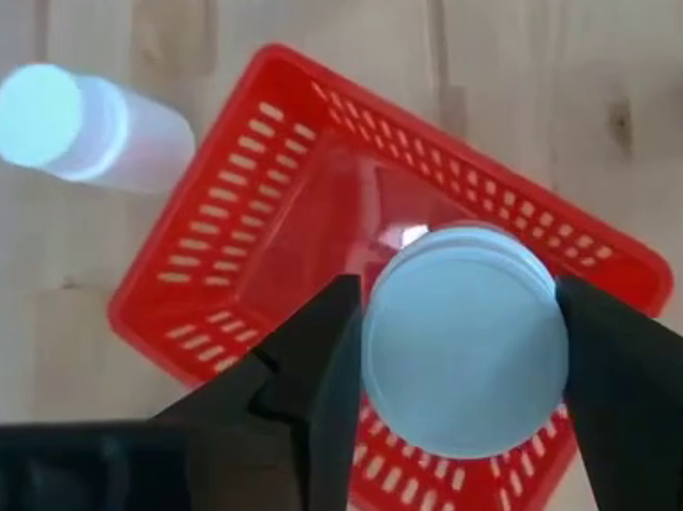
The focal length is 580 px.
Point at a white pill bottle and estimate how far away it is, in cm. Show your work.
Pixel: (465, 358)
Edge pixels: (464, 226), (464, 458)
Apparent size = 458 - 226 = 232 px
Actual size ~ 3.9 cm
Depth = focal length * actual size / apparent size = 580 * 3.9 / 232 = 9.8 cm
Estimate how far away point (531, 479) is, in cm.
17.7
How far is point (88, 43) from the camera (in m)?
0.273
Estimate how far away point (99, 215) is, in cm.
26.3
